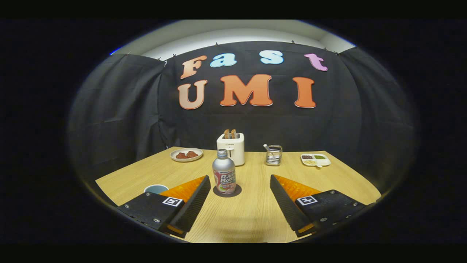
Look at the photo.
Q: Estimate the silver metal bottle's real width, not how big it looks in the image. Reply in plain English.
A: I'd estimate 0.065 metres.
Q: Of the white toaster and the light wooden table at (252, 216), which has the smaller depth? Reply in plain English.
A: I'd say the light wooden table.
